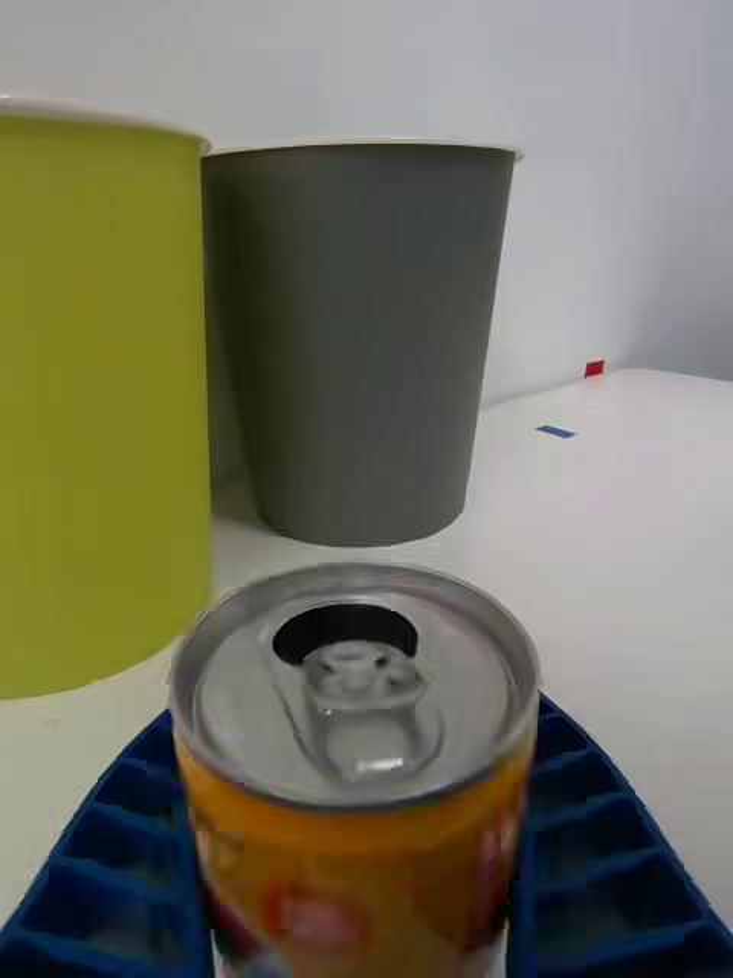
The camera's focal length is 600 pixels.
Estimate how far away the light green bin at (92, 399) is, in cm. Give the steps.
Physical span ≈ 22.9 cm
Edges: (105, 118), (105, 677)
Span in the image = 677 - 118 = 559 px
Depth = focal length × physical span / span in the image = 600 × 22.9 / 559 = 24.6 cm
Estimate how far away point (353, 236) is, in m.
0.298
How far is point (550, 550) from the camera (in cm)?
38.1
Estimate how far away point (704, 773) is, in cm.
22.2
